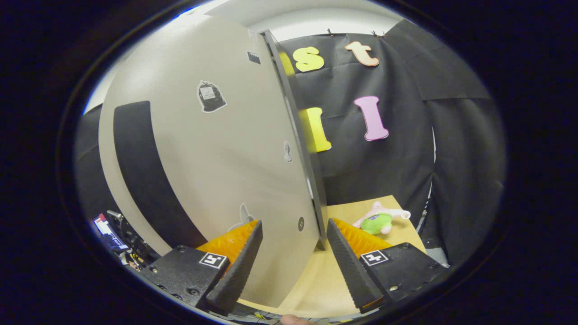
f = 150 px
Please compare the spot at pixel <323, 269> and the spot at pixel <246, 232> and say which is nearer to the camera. the spot at pixel <246, 232>
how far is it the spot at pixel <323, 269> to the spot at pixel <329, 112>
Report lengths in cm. 91.5cm
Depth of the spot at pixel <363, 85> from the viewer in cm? 70.0cm
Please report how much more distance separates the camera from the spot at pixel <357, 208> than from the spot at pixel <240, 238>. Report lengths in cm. 62.3cm
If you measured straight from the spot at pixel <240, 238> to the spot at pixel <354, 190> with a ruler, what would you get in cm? 87.7cm
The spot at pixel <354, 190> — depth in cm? 85.2cm
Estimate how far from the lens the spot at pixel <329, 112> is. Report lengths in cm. 82.2cm
